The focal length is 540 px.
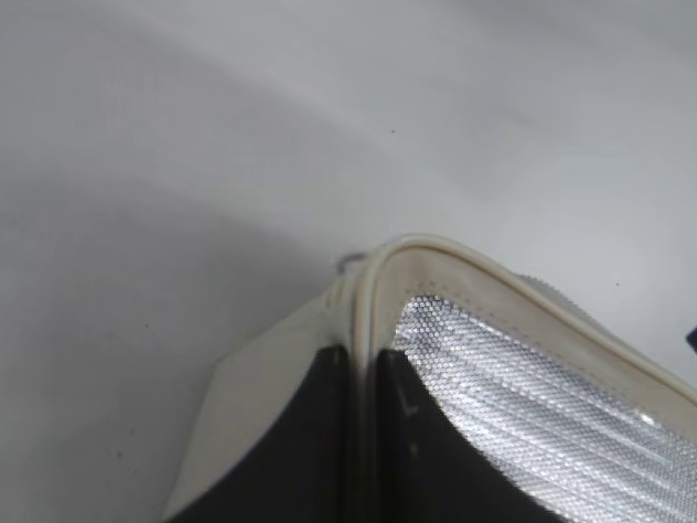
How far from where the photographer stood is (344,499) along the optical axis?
0.097m

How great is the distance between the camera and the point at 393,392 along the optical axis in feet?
0.319

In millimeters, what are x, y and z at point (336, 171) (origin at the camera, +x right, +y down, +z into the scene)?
(-7, -53, 318)

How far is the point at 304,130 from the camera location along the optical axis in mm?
317

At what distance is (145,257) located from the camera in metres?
0.275

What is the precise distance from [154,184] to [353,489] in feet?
0.748

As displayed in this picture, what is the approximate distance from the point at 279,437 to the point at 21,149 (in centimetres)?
25.2

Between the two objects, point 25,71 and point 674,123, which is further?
point 674,123

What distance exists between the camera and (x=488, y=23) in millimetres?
374

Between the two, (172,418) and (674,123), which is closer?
(172,418)

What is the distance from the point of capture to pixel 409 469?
7.5cm

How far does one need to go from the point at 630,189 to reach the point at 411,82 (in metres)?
0.168

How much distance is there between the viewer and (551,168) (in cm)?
36.1

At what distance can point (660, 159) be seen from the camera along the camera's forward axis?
1.274 ft

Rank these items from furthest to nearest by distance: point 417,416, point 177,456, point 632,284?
point 632,284, point 177,456, point 417,416

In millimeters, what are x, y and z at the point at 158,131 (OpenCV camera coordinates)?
(-103, -70, 293)

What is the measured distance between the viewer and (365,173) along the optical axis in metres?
0.323

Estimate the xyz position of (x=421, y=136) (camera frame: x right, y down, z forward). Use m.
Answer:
(0.046, -0.079, 0.340)

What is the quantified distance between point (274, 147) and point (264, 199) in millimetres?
32

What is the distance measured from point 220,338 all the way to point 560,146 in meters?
0.256

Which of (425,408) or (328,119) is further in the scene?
(328,119)

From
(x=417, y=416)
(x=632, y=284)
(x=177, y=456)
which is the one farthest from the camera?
(x=632, y=284)

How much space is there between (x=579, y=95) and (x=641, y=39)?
0.085 meters
